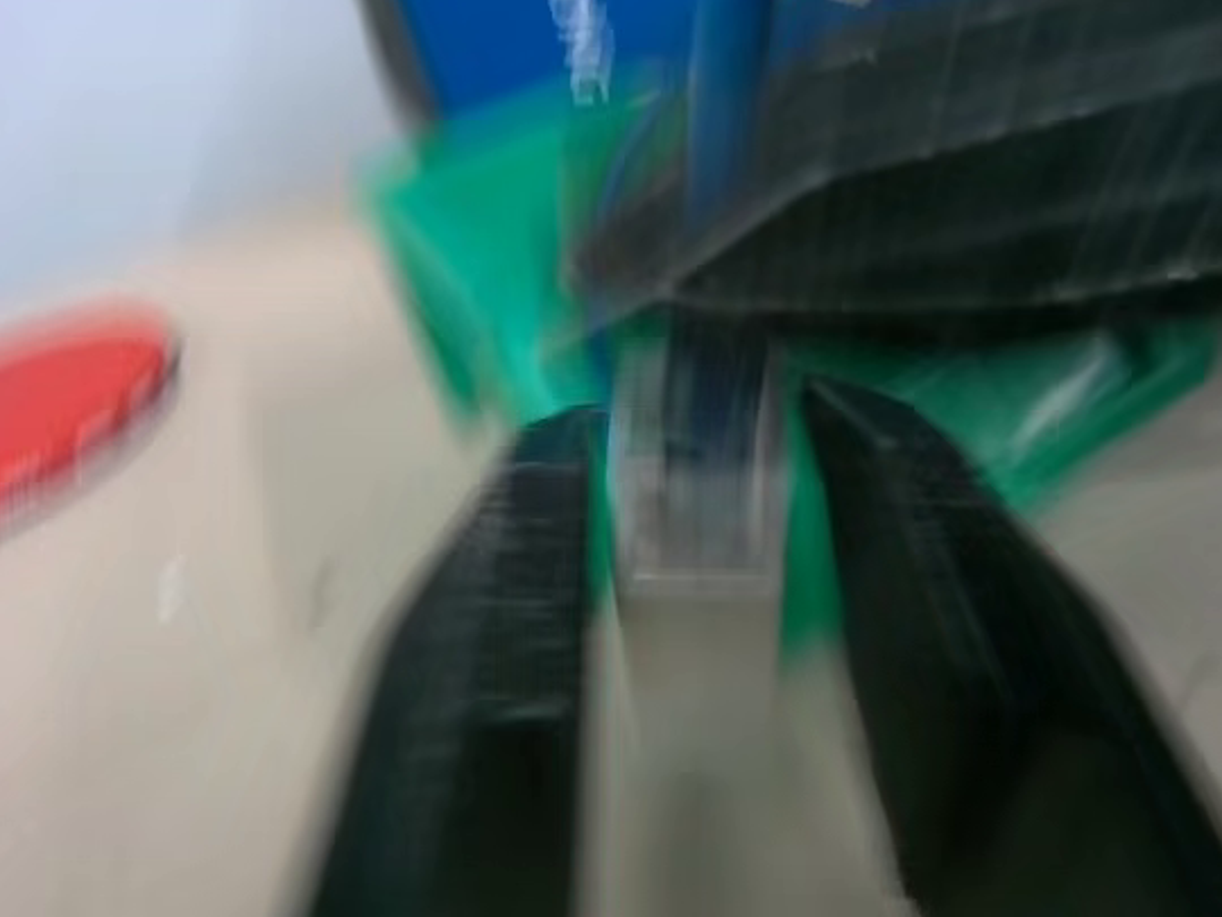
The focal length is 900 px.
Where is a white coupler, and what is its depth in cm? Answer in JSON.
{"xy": [686, 474], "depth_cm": 8.8}
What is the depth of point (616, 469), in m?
0.086
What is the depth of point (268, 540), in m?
0.249
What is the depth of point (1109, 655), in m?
0.061
